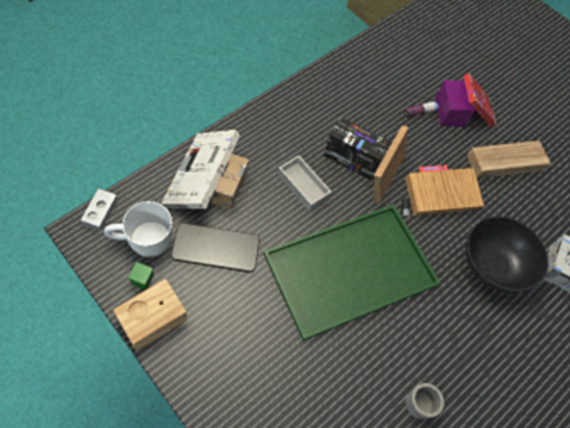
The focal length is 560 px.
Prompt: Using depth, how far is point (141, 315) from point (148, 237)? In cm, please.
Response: 15

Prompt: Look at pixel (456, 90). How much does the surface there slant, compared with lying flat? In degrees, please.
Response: 0

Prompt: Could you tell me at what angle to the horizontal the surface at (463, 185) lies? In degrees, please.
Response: 9

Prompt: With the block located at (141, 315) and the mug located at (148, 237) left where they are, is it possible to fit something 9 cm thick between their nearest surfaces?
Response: no

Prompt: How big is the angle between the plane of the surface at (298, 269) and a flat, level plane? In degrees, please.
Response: 0

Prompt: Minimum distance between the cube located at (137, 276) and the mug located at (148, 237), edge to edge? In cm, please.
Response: 2

